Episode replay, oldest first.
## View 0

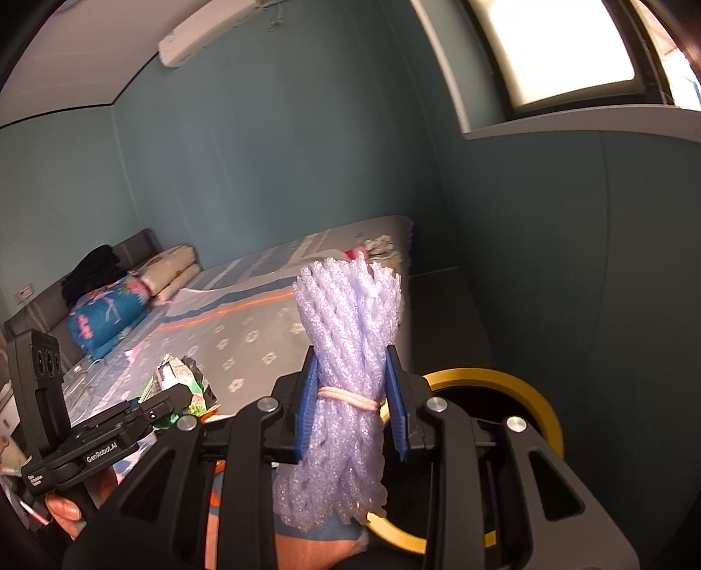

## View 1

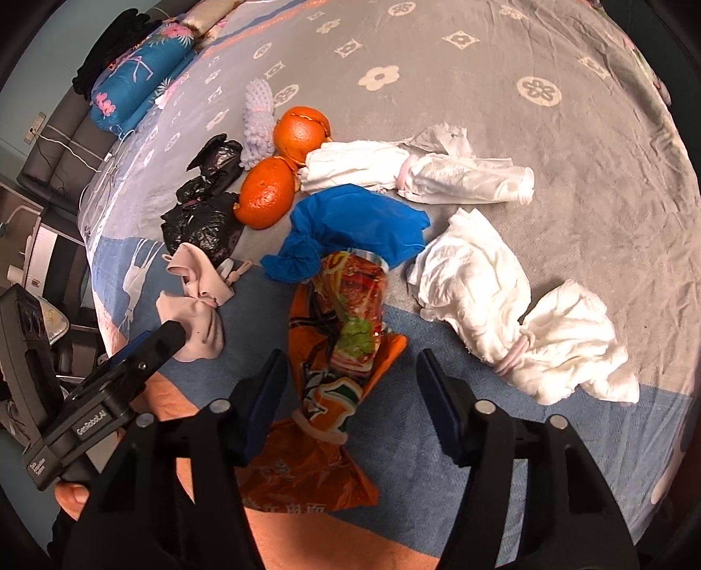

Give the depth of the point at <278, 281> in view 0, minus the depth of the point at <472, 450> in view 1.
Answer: 101.8 centimetres.
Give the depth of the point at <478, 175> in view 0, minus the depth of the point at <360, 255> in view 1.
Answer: 60.7 centimetres.
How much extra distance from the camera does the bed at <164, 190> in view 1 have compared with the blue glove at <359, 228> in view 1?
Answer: 21.4 centimetres.
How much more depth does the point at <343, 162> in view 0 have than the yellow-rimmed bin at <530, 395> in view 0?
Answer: 134.5 centimetres.
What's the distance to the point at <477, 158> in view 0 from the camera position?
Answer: 67.7 centimetres.
